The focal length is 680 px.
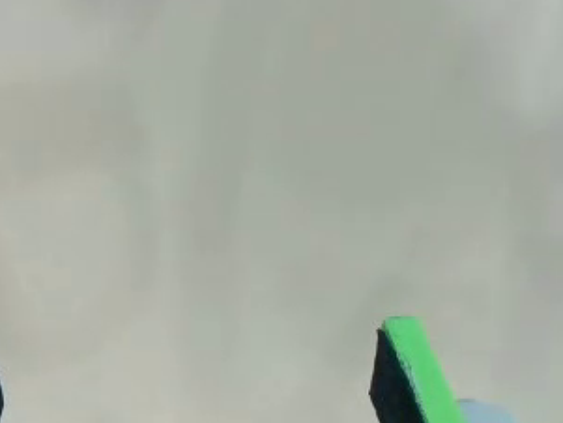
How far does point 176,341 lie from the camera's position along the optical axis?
268mm

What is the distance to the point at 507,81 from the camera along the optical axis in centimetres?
33.9

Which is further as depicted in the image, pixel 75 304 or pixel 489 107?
pixel 489 107

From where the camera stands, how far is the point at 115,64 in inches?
9.75

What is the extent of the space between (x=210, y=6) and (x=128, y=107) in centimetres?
5.4

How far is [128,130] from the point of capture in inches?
9.92

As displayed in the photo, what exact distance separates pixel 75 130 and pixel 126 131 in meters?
0.02

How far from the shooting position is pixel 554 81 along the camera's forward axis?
35.6 centimetres

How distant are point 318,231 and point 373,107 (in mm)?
61

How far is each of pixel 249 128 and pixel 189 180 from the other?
0.03 metres

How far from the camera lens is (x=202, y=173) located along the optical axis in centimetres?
26.7

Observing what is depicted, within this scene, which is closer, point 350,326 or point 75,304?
point 75,304

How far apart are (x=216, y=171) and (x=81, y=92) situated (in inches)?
2.45

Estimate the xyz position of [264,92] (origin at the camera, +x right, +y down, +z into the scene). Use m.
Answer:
(-0.007, -0.049, 0.277)

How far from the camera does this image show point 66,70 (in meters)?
0.24

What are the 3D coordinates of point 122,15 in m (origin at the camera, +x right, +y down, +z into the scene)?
(-0.060, -0.075, 0.247)

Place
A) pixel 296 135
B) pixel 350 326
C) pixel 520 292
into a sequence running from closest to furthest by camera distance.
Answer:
pixel 296 135
pixel 350 326
pixel 520 292

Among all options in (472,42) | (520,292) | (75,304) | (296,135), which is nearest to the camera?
(75,304)

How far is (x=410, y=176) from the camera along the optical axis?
1.028ft

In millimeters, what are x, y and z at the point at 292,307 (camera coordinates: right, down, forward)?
(5, 41, 290)

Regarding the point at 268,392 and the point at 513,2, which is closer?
the point at 268,392

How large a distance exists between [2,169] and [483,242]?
0.762 feet

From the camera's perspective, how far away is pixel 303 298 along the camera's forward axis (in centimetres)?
29.2
